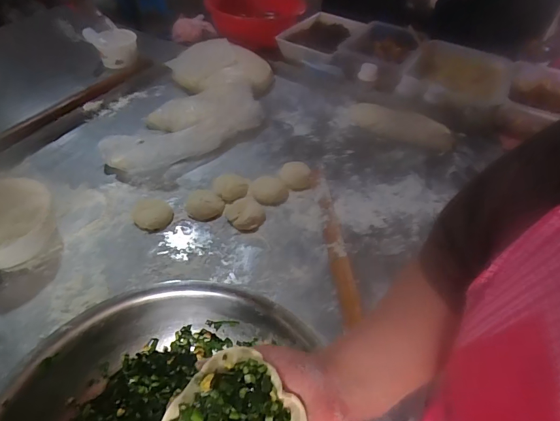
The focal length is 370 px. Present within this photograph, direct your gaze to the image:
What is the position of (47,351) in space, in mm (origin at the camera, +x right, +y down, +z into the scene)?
(-258, 155, 411)

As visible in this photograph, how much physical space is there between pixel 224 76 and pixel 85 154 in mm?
376

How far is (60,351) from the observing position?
0.420 m

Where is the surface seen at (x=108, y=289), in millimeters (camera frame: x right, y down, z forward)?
(-265, 121, 570)

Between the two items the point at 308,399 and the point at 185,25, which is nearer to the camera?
the point at 308,399

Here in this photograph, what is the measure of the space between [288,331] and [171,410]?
0.596 ft

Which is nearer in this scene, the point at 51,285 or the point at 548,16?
the point at 51,285

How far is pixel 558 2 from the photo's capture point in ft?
4.487

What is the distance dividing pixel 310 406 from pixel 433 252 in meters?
0.185

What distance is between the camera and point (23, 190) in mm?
647

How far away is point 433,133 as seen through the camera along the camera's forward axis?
845 mm

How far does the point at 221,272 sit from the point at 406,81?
0.663 meters

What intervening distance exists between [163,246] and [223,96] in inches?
15.38

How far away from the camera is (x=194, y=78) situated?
94.8 cm

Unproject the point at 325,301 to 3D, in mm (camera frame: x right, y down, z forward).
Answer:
(70, 140, 589)

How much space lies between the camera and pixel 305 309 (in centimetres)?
58.0

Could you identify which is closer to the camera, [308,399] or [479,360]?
[479,360]

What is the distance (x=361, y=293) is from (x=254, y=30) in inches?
34.85

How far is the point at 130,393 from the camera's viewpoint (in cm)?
47.0

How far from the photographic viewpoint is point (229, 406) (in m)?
0.289

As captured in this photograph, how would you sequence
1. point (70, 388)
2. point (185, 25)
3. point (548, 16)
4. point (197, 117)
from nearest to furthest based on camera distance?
point (70, 388), point (197, 117), point (185, 25), point (548, 16)

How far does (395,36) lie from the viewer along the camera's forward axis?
1164 mm

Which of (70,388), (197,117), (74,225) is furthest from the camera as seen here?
(197,117)
